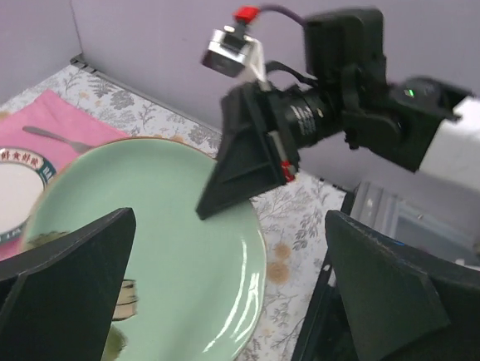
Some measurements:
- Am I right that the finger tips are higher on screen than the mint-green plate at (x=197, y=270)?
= yes
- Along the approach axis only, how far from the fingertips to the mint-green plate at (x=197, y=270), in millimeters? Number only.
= 34
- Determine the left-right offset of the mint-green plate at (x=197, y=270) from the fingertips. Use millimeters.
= 28 left
